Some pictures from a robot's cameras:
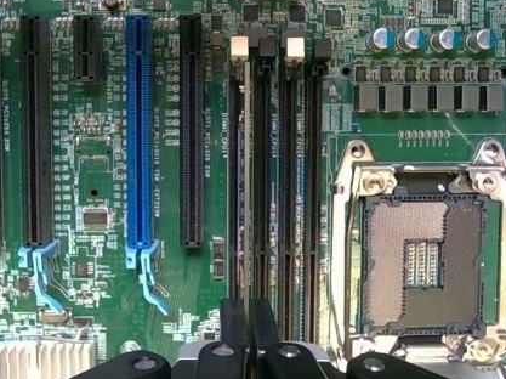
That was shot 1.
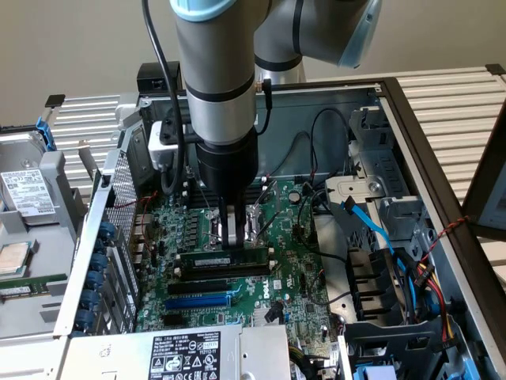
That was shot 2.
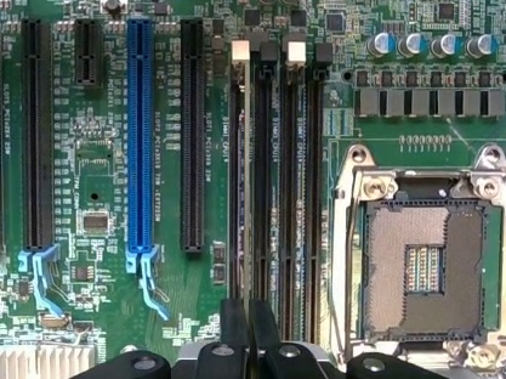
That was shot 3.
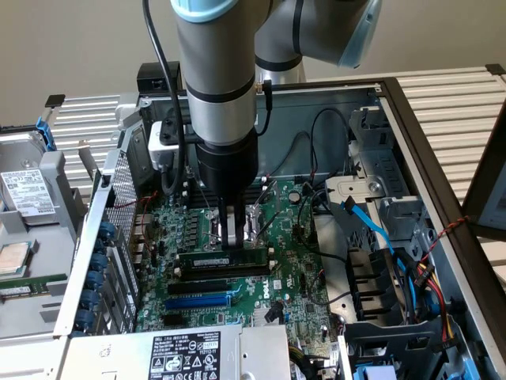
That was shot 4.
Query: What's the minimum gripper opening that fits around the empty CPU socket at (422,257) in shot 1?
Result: 1.9 in.
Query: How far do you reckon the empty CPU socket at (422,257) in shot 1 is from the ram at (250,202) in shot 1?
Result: 3.0 in.
